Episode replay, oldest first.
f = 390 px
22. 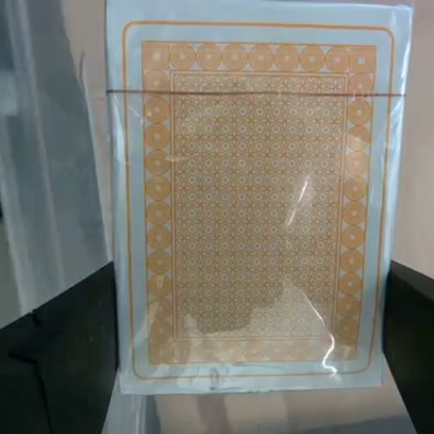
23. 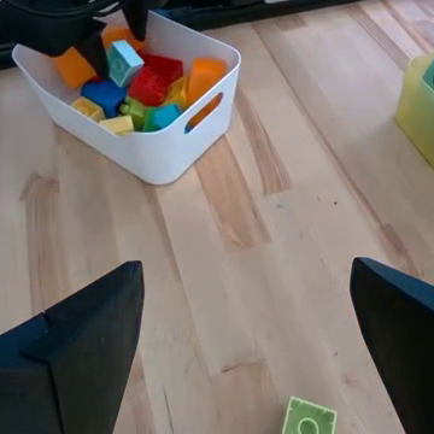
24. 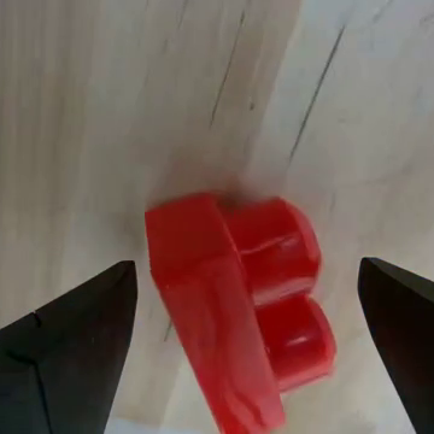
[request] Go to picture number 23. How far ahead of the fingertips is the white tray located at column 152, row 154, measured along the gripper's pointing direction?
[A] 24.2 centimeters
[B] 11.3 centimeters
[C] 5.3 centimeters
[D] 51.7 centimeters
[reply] A
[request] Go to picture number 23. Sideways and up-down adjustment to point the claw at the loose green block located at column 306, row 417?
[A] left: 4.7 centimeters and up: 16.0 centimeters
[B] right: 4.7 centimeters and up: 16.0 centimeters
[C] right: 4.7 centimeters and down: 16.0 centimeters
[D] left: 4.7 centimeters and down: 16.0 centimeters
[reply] C
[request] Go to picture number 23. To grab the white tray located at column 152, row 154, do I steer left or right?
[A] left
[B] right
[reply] A
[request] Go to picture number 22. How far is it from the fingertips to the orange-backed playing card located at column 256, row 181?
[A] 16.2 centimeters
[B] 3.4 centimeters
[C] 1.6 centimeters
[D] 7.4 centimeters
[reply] B
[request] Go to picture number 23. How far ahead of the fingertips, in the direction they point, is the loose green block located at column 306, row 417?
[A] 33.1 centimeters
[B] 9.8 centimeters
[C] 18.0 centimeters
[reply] B
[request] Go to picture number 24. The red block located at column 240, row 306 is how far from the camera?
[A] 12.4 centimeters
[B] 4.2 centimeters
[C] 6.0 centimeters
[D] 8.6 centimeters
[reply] D
